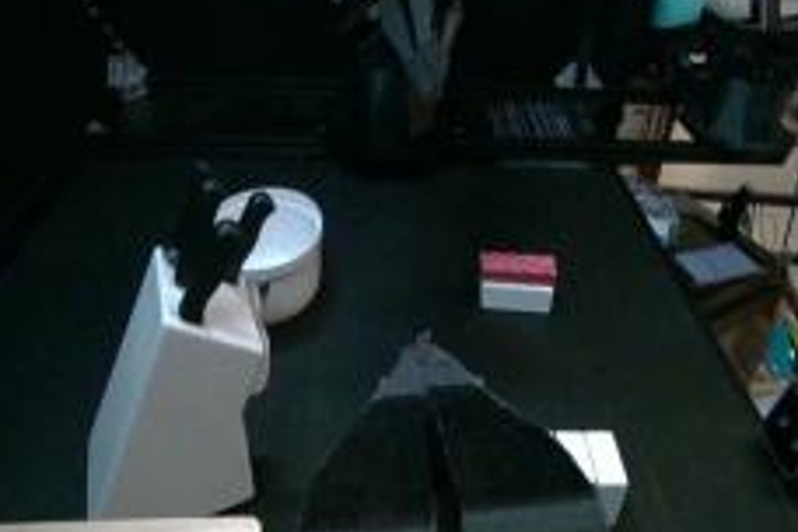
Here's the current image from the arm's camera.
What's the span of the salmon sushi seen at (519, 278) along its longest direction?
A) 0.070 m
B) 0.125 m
A
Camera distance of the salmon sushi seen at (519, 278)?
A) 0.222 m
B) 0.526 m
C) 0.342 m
B
